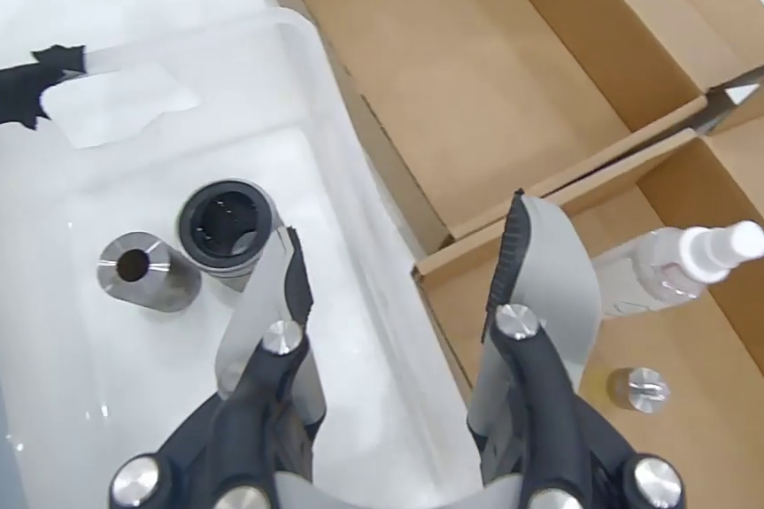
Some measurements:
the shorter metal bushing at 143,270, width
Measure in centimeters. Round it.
About 4 cm
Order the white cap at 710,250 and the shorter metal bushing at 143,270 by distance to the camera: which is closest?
The white cap
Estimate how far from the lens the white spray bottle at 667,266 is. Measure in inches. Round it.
About 8 in
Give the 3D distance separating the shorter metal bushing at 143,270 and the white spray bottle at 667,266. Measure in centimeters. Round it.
About 28 cm
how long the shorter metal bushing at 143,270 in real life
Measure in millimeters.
About 57 mm
